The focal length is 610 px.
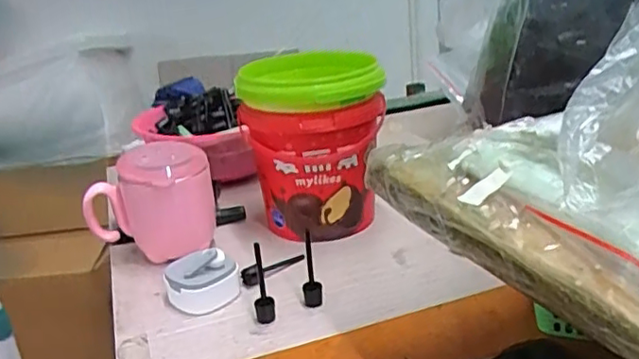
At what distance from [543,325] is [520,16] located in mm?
213

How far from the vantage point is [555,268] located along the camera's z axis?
225mm

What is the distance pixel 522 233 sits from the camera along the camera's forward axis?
0.253m

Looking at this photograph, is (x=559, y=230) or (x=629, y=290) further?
(x=559, y=230)

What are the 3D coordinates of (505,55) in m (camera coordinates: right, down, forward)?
(0.140, -0.093, 0.458)

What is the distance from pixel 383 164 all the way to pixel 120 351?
237 millimetres

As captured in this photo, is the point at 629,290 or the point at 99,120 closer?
the point at 629,290

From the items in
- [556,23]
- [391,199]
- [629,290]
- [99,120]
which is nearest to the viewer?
[629,290]

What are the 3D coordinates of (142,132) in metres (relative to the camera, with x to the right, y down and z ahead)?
(-0.201, -0.053, 0.691)

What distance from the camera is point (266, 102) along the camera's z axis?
51.5cm

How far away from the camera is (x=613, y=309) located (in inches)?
7.88

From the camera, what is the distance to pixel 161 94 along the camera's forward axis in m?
0.876

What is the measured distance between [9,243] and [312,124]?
1.394m

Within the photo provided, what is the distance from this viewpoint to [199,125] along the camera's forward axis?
0.692 metres

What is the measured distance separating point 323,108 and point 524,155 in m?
0.239

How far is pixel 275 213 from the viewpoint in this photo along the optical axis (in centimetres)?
56.9

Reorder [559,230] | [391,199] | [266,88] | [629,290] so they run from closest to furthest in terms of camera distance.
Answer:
[629,290], [559,230], [391,199], [266,88]

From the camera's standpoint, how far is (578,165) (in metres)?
0.206

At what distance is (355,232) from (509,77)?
0.685 ft

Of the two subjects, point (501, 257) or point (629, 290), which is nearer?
point (629, 290)

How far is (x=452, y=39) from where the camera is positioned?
749 mm

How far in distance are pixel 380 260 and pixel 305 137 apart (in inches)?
4.85

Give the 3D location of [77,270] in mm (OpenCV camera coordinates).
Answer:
(-569, 215, 1435)
